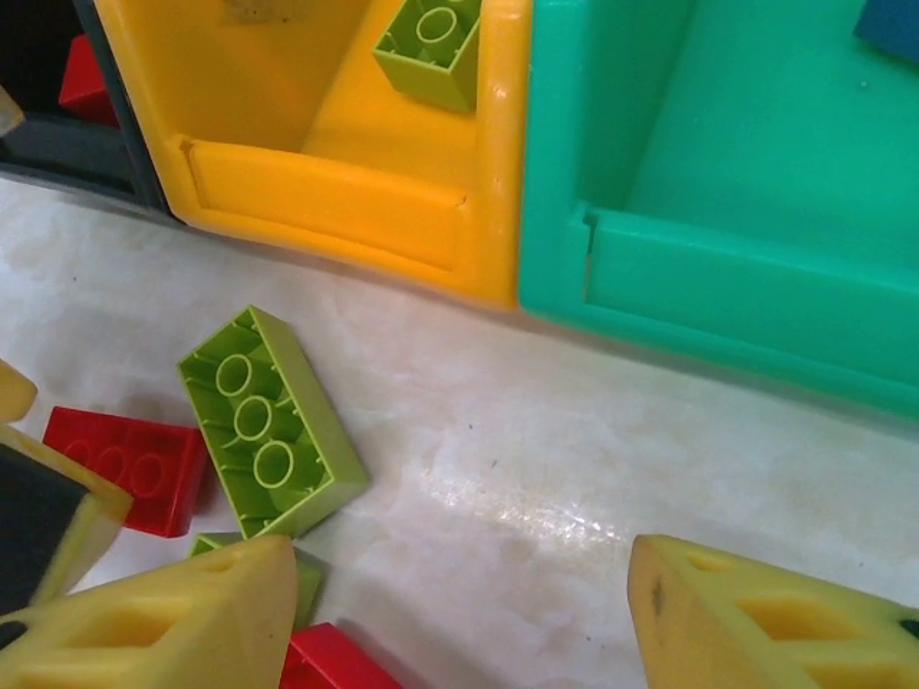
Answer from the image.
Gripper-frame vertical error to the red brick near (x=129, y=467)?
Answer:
The up/down offset of the red brick near (x=129, y=467) from the tool axis, in the end effector's frame, is 36 mm down.
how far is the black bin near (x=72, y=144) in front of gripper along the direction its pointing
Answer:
Approximately 139 mm.
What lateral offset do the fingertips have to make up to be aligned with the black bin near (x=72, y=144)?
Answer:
For the black bin near (x=72, y=144): 135 mm to the left.
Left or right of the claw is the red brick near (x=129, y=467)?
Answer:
Left, that's it.
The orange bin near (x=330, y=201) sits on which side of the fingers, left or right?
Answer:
I'd say left.
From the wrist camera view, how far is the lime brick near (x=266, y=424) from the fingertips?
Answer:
About 88 mm straight-line.
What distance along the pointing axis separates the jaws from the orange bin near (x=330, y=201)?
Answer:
83 mm along the approach axis.
